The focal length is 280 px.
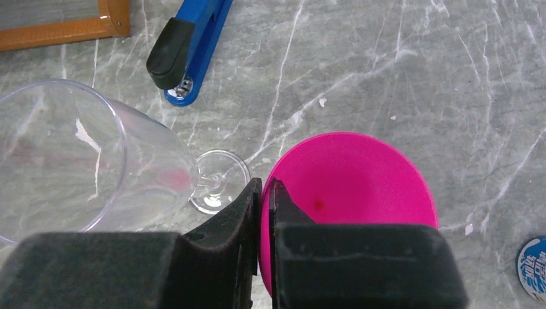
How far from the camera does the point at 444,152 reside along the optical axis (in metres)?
0.287

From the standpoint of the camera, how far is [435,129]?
0.291 m

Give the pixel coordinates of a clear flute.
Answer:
[77, 154]

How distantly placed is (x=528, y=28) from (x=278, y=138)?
29.9 cm

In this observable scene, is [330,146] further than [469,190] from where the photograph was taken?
No

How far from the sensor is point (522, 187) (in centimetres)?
27.9

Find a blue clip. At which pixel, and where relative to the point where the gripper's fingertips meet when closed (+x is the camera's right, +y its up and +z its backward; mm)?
(190, 46), offset (-78, 121, -117)

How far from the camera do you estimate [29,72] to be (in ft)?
1.042

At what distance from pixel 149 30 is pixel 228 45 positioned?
0.310 ft

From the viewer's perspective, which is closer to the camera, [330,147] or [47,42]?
[330,147]

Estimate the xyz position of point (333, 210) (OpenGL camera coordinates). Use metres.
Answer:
(0.034, -0.035, -0.169)

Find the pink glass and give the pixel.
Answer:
(360, 186)

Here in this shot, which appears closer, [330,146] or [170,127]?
[330,146]

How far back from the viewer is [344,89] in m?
0.301

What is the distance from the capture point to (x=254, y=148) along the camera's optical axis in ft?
0.967

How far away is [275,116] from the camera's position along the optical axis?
29.9 centimetres

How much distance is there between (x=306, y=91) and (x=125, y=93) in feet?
0.659

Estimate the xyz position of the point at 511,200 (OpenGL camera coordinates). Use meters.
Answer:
(0.234, -0.048, -0.277)

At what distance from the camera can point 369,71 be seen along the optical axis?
0.993 feet

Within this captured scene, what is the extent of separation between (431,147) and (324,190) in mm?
181
